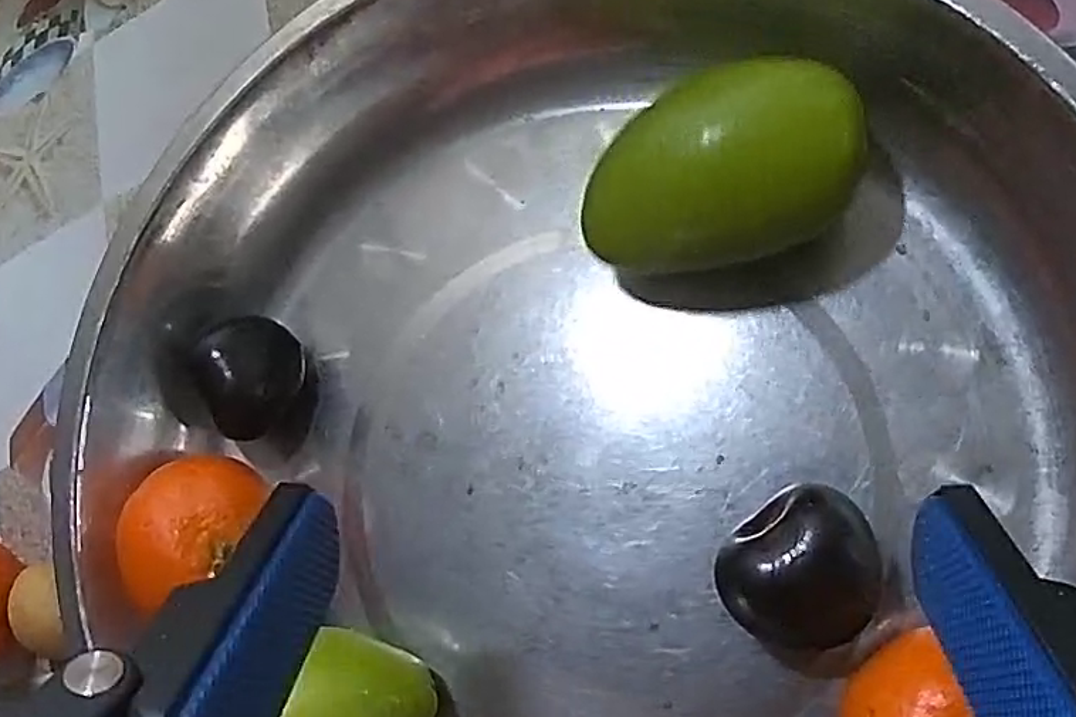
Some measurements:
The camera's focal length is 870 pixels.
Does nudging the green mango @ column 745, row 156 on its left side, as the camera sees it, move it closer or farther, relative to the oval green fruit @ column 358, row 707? farther
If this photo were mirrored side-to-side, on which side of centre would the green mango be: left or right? left
